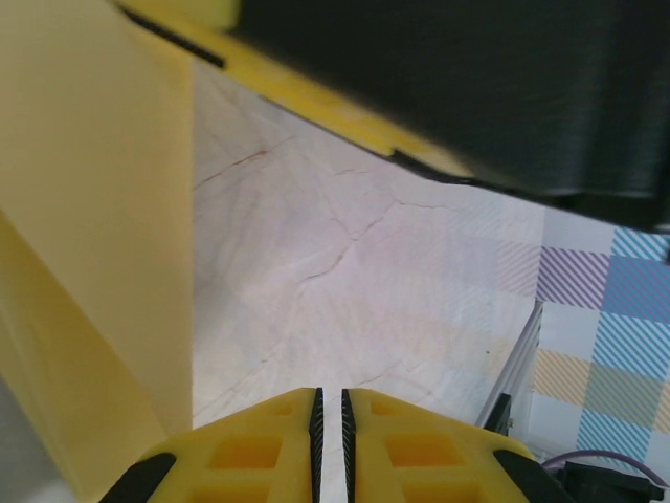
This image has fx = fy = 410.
The point at (453, 217) lies at roughly 24.6 cm from the camera.
In this image, the depth of the point at (90, 57) is roughly 7.5 cm.
The distance between the lens and the point at (126, 313) is 8.9 cm.
